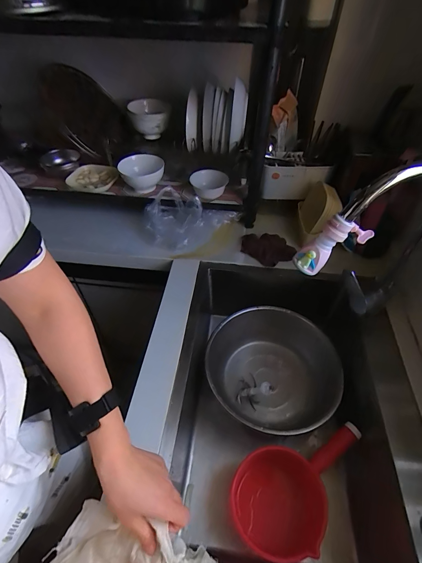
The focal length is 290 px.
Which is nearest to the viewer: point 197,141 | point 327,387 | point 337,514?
point 337,514

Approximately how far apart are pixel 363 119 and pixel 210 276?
0.553 metres

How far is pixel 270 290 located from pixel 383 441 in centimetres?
39.3

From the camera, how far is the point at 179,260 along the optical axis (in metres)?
0.780

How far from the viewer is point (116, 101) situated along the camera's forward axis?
0.971 m

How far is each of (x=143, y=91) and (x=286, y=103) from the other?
1.438 ft

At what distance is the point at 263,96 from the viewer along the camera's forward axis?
2.191ft

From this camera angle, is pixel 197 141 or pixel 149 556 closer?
pixel 149 556

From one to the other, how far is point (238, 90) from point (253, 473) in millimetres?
906

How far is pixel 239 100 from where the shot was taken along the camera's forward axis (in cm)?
78.5

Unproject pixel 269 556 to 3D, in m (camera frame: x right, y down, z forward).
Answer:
(0.096, 0.451, 0.482)

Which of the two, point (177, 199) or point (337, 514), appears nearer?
point (337, 514)

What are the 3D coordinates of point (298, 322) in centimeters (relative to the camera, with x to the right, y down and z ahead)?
(23.2, 10.8, 77.6)

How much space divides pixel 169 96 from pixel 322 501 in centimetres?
103.4

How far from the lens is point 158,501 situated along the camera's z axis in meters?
0.357

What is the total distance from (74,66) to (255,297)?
2.854 ft

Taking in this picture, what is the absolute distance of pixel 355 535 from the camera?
537mm

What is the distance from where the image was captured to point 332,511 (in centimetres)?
57.6

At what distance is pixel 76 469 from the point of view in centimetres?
52.3

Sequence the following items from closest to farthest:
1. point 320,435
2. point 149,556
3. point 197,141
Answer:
point 149,556
point 320,435
point 197,141

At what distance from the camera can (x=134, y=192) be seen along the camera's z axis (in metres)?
0.848

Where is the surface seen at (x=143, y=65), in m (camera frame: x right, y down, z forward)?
(-0.187, -0.598, 0.815)

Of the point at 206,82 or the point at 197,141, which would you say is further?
the point at 197,141
